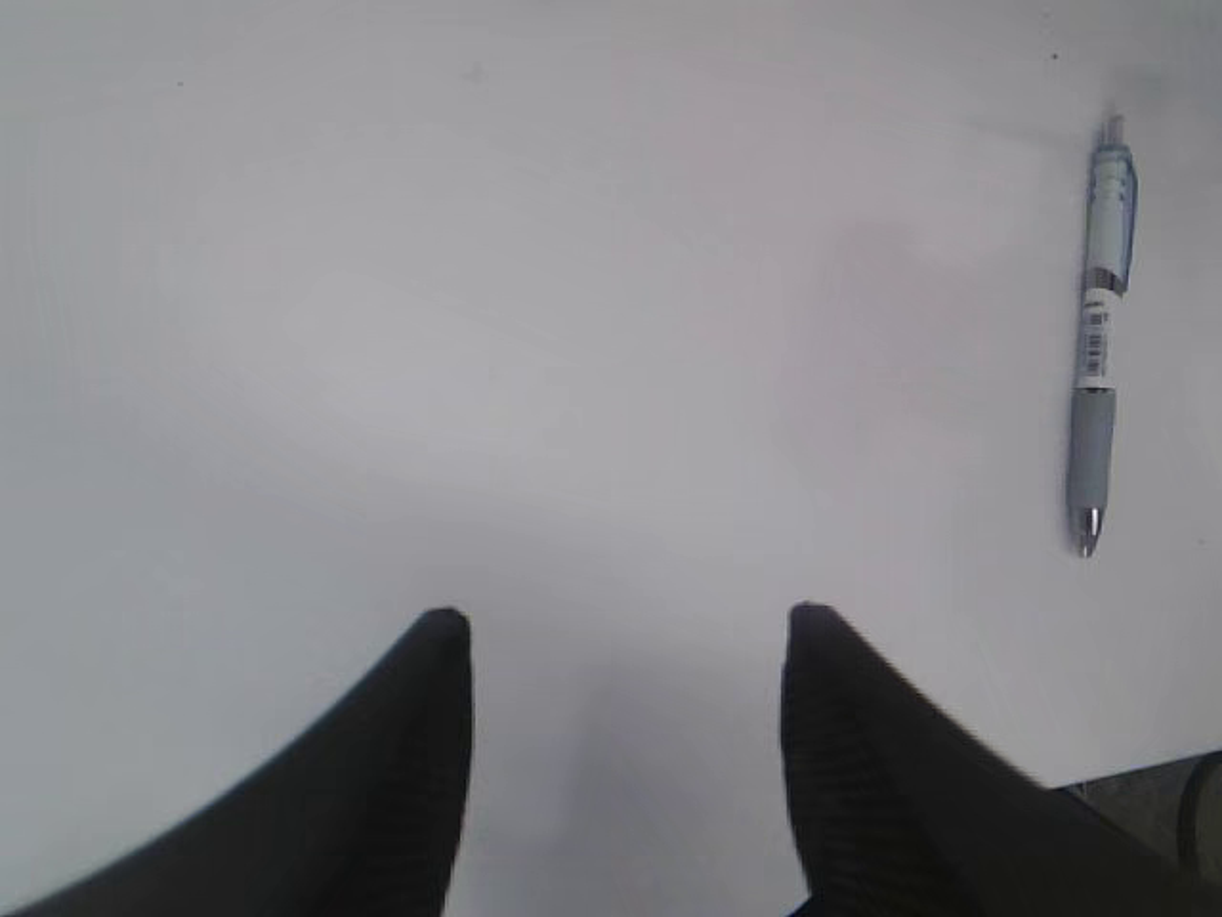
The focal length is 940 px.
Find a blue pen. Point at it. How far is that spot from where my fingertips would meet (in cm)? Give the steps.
Where the fingertips would meet: pixel (628, 674), depth ≈ 12.0 cm
Blue pen: pixel (1096, 346), depth ≈ 31.0 cm
Ahead = object depth − fingertip depth = 31.0 − 12.0 = 19.0 cm
Right of the fingertips ≈ 15.7 cm
Down from the fingertips ≈ -5.8 cm
Straight-line distance = √(ahead² + right² + down²) = √(19.0² + 15.7² + (-5.8)²) = 25.3 cm
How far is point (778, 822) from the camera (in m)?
0.295
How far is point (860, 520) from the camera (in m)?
0.305
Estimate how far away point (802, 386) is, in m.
0.306
